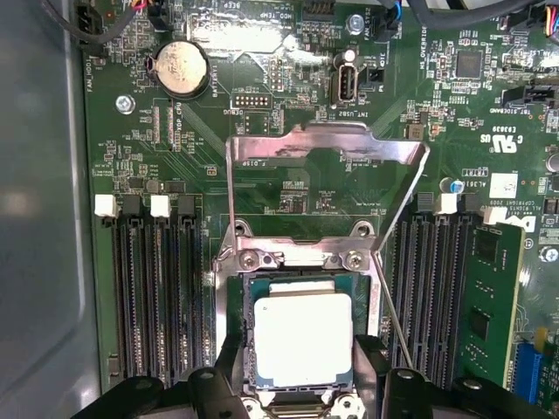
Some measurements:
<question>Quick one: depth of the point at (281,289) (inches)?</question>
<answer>Roughly 6.0 inches from the viewpoint.</answer>
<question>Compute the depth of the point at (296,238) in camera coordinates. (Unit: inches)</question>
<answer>It's roughly 6.2 inches from the lens.</answer>
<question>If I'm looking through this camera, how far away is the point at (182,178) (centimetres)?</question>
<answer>Roughly 14.9 centimetres.</answer>
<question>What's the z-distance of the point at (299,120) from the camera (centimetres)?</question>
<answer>15.0 centimetres, roughly.</answer>
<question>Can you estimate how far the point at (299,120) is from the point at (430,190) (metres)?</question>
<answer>~0.068 metres</answer>
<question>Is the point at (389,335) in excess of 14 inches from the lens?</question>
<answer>No.</answer>
